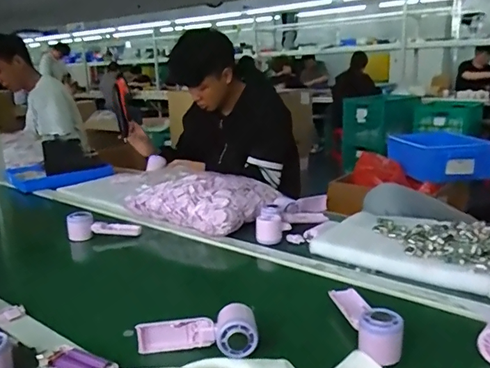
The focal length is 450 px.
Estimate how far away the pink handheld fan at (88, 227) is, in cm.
109.3
